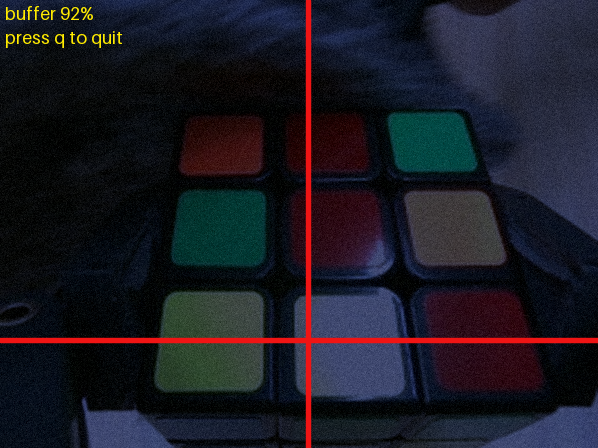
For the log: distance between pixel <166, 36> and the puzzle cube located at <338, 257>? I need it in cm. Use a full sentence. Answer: The vector from pixel <166, 36> to the puzzle cube located at <338, 257> has a length of 5.0 cm.
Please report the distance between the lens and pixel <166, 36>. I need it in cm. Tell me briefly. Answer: The distance from the camera to pixel <166, 36> is 8.7 cm.
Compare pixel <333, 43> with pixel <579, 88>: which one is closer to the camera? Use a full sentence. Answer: In the comparison between pixel <333, 43> and pixel <579, 88>, the closer to the camera is pixel <333, 43>.
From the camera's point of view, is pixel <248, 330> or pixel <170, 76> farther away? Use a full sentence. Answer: Comparing how far pixel <170, 76> and pixel <248, 330> are from the camera, the farther is pixel <170, 76>.
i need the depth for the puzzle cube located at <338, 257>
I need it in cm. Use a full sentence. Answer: The scene depth at the puzzle cube located at <338, 257> is 8.2 cm.
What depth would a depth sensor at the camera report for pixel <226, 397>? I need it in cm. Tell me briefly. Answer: Pixel <226, 397> lies at roughly 7.0 cm from the camera.
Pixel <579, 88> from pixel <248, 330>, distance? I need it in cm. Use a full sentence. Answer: The actual distance between pixel <579, 88> and pixel <248, 330> is close to 26.1 cm.
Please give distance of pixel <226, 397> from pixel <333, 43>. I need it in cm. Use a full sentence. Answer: The vector from pixel <226, 397> to pixel <333, 43> has a length of 7.0 cm.
